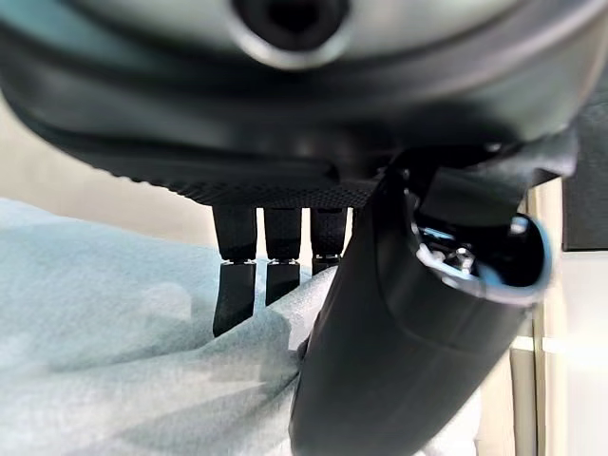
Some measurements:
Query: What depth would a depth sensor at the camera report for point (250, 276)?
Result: roughly 12.5cm
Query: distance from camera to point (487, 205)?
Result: roughly 6.8cm
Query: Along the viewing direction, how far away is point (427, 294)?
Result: roughly 6.8cm
